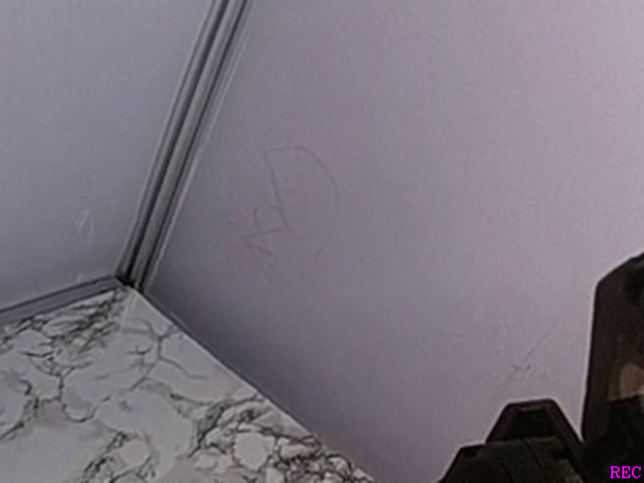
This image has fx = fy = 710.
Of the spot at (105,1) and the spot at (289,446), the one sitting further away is the spot at (289,446).
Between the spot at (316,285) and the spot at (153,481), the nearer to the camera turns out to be the spot at (153,481).
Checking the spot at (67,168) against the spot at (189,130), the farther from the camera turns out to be the spot at (189,130).
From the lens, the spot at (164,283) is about 0.874 meters away.
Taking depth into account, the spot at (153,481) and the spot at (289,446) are 0.163 meters apart.
